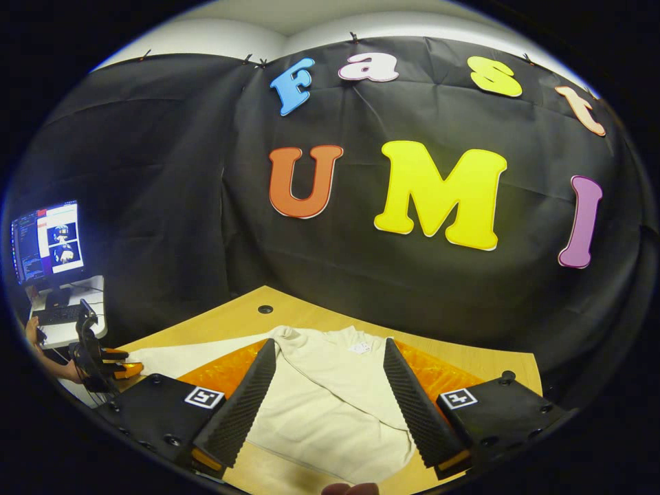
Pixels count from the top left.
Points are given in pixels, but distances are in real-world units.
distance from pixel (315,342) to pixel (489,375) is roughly 0.535 meters
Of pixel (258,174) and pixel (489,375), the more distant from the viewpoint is pixel (258,174).
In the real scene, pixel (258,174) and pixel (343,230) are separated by 0.469 meters, point to point.
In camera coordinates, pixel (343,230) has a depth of 0.705 meters.
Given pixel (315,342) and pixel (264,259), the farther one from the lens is pixel (264,259).
